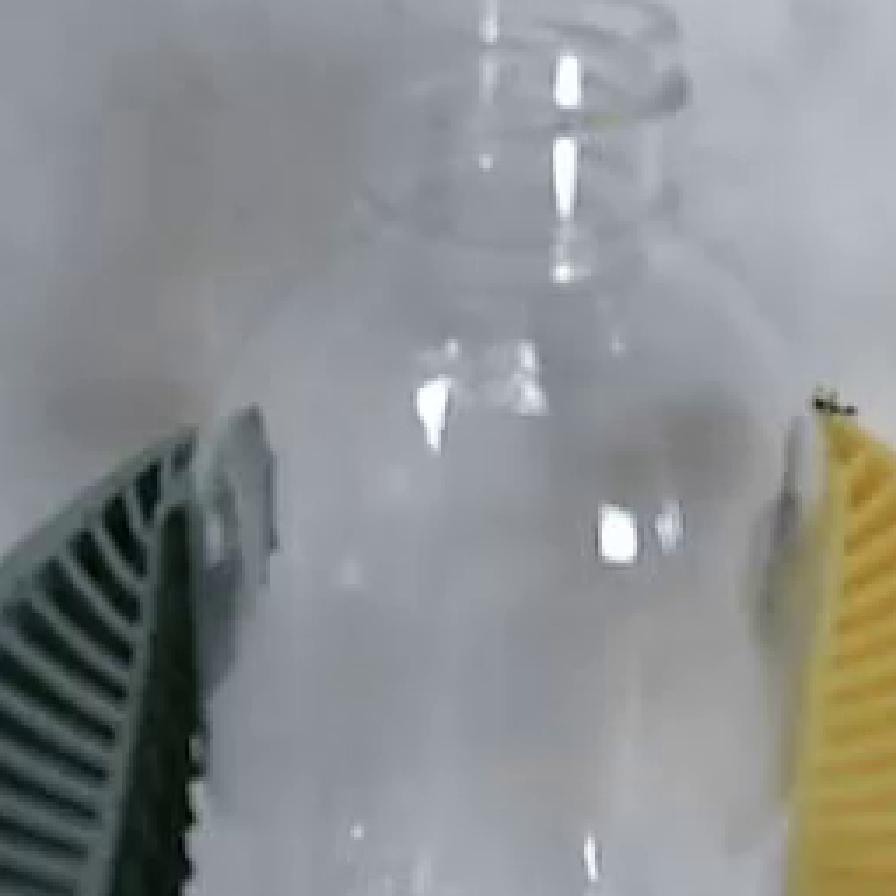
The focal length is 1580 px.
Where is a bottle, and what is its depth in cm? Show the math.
Position in the image: (495, 831)
Edge pixels: (206, 518), (773, 535)
Size in the image = √((773 − 206)² + (535 − 518)²) = 567 px
Actual size ≈ 4.6 cm
Distance = focal length × actual size ÷ size in the image = 1580 × 4.6 ÷ 567 = 12.8 cm
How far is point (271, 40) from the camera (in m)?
0.126
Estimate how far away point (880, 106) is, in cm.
12.8
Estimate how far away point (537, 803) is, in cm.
13.5
